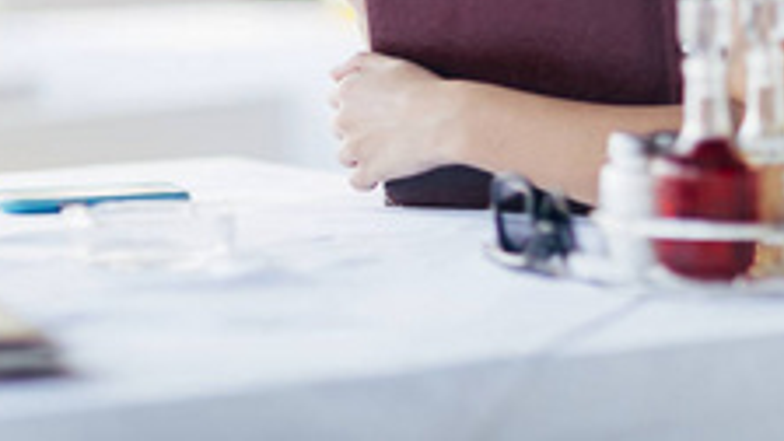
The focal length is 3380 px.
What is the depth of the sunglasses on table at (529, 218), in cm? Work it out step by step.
Endpoints: (528, 180), (528, 270)
Real size: about 5.5 cm
Apparent size = 270 - 180 = 90 px
Depth = focal length * real size / apparent size = 3380 * 5.5 / 90 = 206.6 cm
